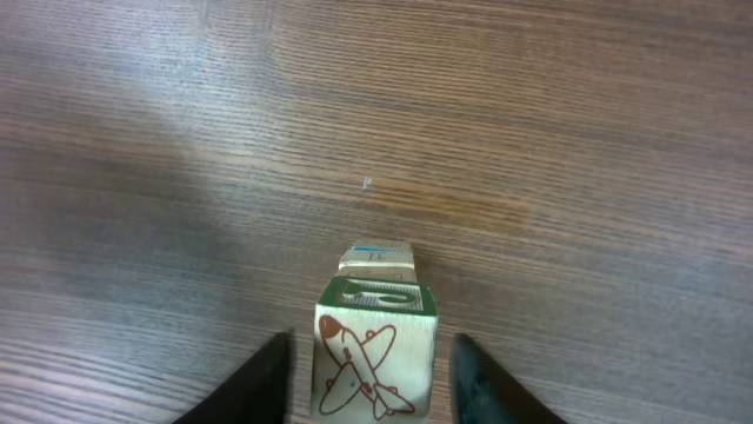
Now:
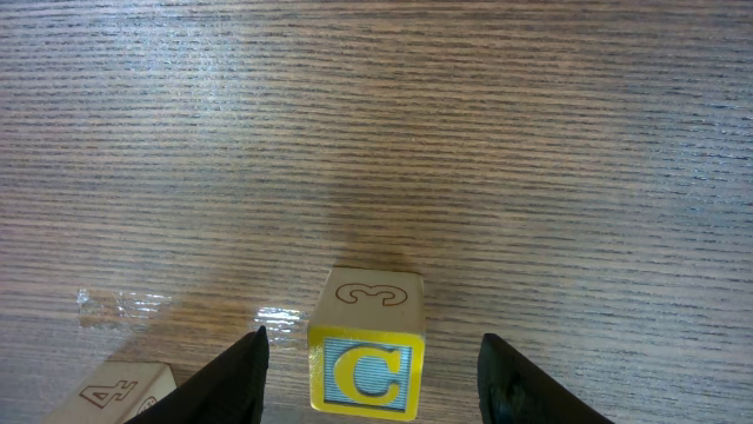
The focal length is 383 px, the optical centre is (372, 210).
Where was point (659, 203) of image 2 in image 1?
[740, 151]
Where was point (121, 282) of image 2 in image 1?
[402, 175]
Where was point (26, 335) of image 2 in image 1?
[309, 212]
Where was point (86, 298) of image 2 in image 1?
[369, 186]
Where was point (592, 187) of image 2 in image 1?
[702, 138]
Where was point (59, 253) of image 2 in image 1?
[364, 151]
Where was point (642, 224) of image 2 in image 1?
[731, 163]
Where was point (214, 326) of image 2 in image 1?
[455, 214]
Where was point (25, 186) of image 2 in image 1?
[361, 104]
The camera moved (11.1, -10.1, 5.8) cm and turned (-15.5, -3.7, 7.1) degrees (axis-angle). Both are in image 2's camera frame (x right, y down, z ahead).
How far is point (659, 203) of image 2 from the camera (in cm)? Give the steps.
In image 1: (740, 151)
Lens distortion: small
With the camera's turn undone = (740, 151) rotated by (15.5, 3.7, -7.1) degrees = (816, -29)
Parallax in y = -29 - 203 = -232 px
Pixels from centre = -29 - 210 = -239 px
Depth = (focal length · move down - pixels from centre · move ahead) / parallax = (383 · (-10.1) - (-239) · 5.8) / (-232) = (-3868.3 - (-1386.2)) / (-232) = -2482.1 / (-232) = 10.7 cm
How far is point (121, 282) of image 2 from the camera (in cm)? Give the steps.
In image 1: (402, 175)
Lens distortion: small
With the camera's turn undone = (402, 175) rotated by (15.5, 3.7, -7.1) degrees = (418, 59)
Parallax in x = 418 - 121 = 297 px
Pixels from centre = 418 - 372 = 46 px
Depth = (focal length · move right - pixels from centre · move ahead) / parallax = (383 · 11.1 - 46 · 5.8) / 297 = (4251.3 - 266.8) / 297 = 3984.5 / 297 = 13.4 cm
